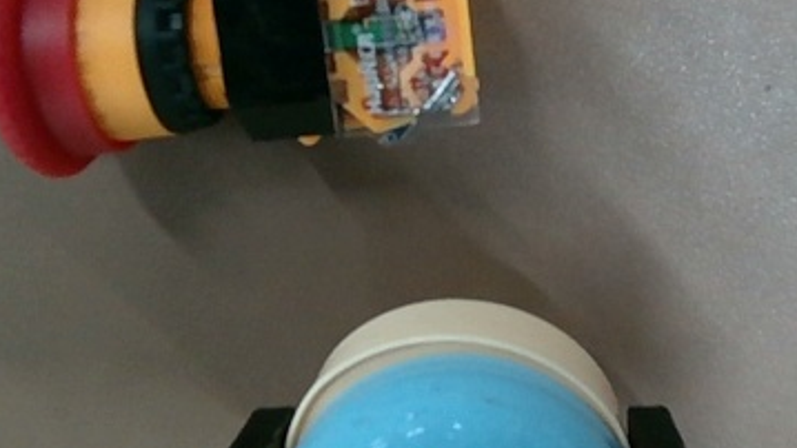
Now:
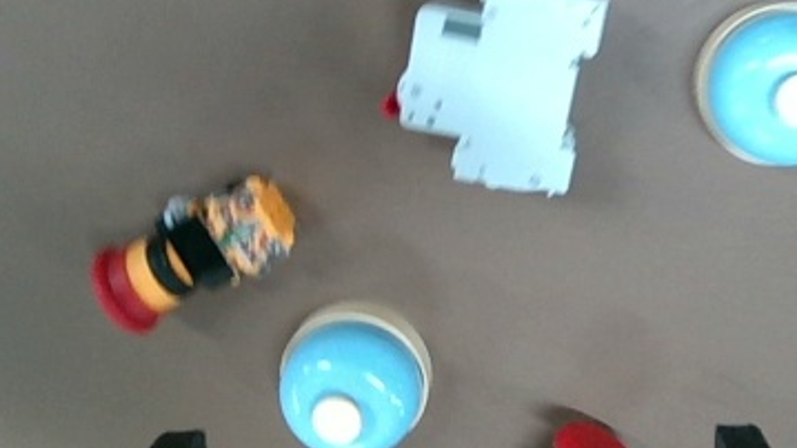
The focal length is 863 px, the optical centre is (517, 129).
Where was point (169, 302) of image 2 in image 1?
[150, 127]
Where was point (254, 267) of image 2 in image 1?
[383, 117]
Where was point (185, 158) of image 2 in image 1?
out of view
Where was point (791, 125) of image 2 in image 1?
out of view
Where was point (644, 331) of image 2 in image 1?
out of view
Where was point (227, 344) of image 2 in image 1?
[208, 270]
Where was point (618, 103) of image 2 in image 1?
out of view
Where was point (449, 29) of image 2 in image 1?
out of view
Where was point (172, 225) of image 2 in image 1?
out of view
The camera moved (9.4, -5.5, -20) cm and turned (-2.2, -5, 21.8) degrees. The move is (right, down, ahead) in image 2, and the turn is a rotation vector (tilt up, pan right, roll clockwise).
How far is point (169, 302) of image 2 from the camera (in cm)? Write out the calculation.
Match in image 1: (150, 127)
Lens distortion: small
With the camera's turn undone = (150, 127) rotated by (2.2, 5, -21.8) degrees = (253, 213)
Shift in y = 213 - 302 = -89 px
Pixels from centre = 213 - 129 = 84 px
Depth = (focal length * move down - pixels from centre * move ahead) / shift = (863 * (-5.5) - 84 * (-20)) / (-89) = (-4746.5 - (-1680)) / (-89) = -3066.5 / (-89) = 34.5 cm
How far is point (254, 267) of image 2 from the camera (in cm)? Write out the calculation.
Match in image 1: (383, 117)
Lens distortion: small
With the camera's turn undone = (383, 117) rotated by (2.2, 5, -21.8) degrees = (456, 121)
Shift in x = 456 - 254 = 202 px
Pixels from centre = 456 - 517 = -61 px
Depth = (focal length * move right - pixels from centre * move ahead) / shift = (863 * 9.4 - (-61) * (-20)) / 202 = (8112.2 - 1220) / 202 = 6892.2 / 202 = 34.1 cm
